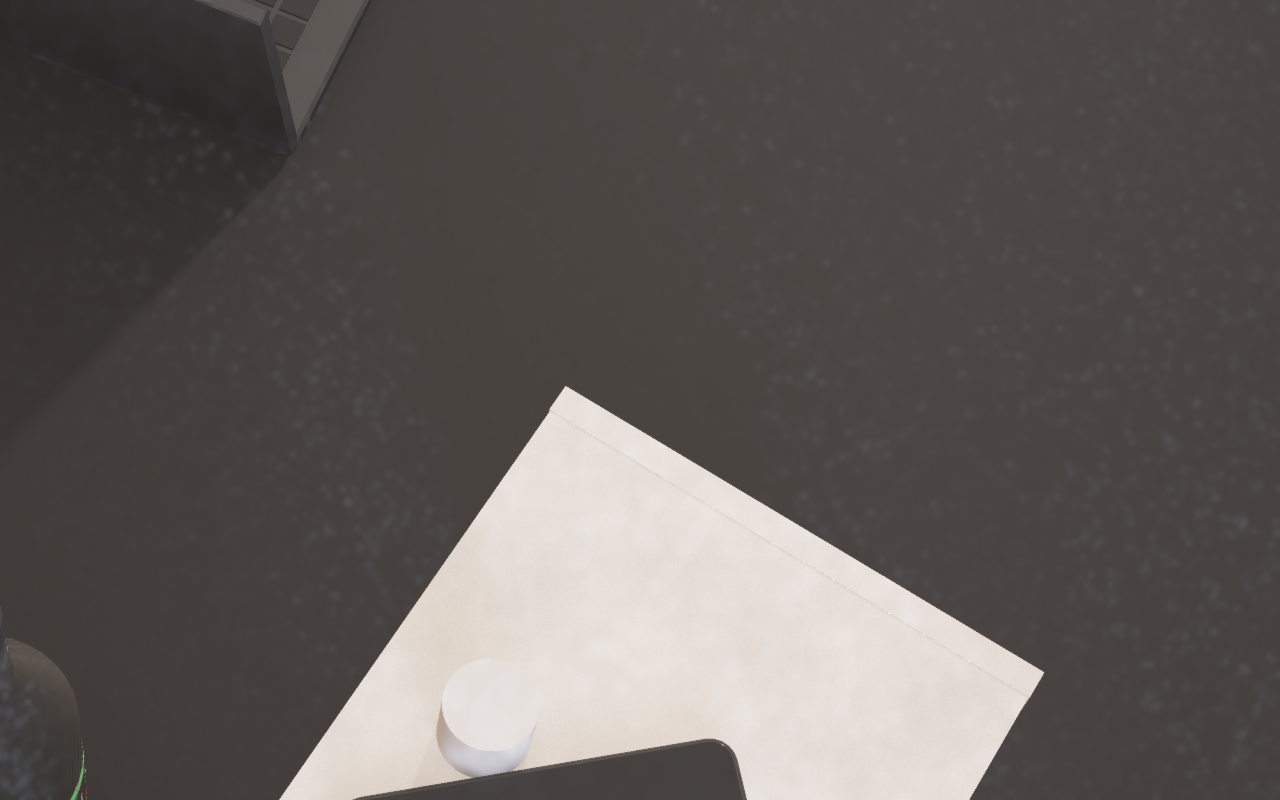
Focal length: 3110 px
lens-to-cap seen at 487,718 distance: 1.11 m
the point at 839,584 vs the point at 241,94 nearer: the point at 839,584
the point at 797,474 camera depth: 1.50 m
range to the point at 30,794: 1.19 m
